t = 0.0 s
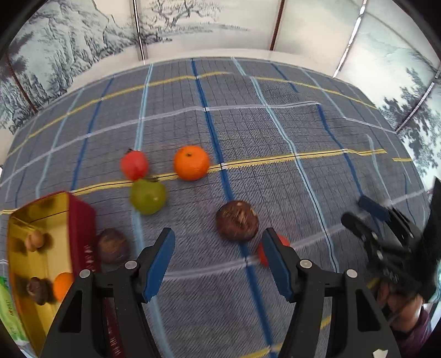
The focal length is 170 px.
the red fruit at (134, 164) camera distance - 165 mm
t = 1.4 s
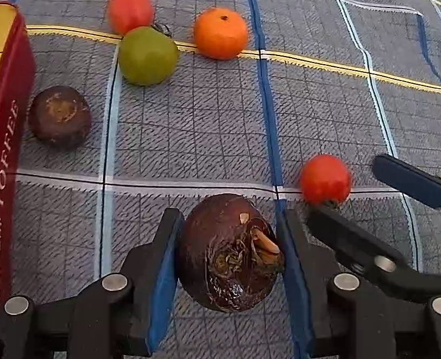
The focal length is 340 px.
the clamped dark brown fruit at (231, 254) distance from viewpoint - 100 mm
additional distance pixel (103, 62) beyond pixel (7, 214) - 54 mm
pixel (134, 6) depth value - 198 mm
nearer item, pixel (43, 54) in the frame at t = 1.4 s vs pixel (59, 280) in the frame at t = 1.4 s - pixel (59, 280) in the frame at t = 1.4 s
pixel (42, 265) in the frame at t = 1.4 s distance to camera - 153 mm
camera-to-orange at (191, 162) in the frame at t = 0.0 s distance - 168 mm
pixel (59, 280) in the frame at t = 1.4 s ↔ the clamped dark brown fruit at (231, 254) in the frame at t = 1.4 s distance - 105 mm
